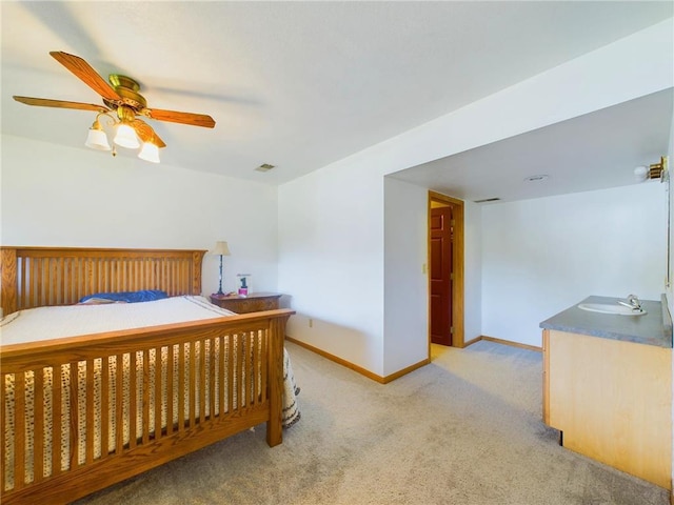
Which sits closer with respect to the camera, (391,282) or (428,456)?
(428,456)

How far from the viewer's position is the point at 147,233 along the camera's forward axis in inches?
132

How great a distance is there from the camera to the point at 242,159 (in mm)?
3182

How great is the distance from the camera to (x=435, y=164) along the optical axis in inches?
93.4

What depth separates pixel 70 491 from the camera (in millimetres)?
1228

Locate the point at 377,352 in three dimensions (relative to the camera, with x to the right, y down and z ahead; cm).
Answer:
(40, 99, 278)

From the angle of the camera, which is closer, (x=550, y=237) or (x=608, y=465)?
(x=608, y=465)

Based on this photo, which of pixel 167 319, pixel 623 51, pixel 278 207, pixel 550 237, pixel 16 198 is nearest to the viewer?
pixel 623 51

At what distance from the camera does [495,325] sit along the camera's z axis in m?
4.05

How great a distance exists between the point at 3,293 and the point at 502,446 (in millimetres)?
4169

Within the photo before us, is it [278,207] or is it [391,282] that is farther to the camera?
[278,207]

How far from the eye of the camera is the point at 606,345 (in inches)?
66.7

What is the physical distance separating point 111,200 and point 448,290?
4.26 m

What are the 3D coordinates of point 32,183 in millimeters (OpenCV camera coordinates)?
(-2987, -676, 2773)

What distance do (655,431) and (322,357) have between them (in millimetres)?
2705

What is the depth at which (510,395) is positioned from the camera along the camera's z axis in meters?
2.49

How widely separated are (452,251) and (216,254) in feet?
10.4

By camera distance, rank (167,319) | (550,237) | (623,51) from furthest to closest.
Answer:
(550,237) → (167,319) → (623,51)

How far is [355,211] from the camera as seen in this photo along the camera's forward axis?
120 inches

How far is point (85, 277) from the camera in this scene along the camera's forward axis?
2.94 m

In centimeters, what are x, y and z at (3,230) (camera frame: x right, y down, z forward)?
(-313, -20, 266)

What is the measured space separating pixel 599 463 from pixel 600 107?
2.03 metres

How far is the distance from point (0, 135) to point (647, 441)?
540 centimetres
